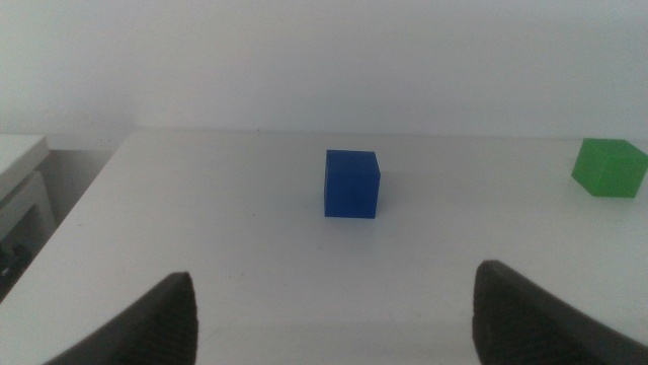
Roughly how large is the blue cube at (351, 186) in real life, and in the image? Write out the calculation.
True span ≈ 6.9 cm
Endpoints: (351, 217), (353, 151)
Apparent span = √((353 − 351)² + (217 − 151)²) = 66 px
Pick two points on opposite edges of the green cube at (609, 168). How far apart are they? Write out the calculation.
True span ≈ 6.9 cm
Endpoints: (609, 197), (611, 139)
Apparent span = √((611 − 609)² + (197 − 139)²) = 58 px
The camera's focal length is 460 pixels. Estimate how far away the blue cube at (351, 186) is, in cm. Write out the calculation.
Depth = focal length × true span / apparent span = 460 × 6.9 / 66 = 48.1 cm
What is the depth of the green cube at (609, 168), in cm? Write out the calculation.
Depth = focal length × true span / apparent span = 460 × 6.9 / 58 = 54.7 cm
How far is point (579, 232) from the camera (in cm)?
45.5
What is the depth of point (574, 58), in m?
0.614
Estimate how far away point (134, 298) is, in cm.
35.5
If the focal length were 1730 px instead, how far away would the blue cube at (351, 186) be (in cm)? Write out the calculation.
Depth = focal length × true span / apparent span = 1730 × 6.9 / 66 = 180.9 cm
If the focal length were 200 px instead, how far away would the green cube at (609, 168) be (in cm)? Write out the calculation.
Depth = focal length × true span / apparent span = 200 × 6.9 / 58 = 23.8 cm
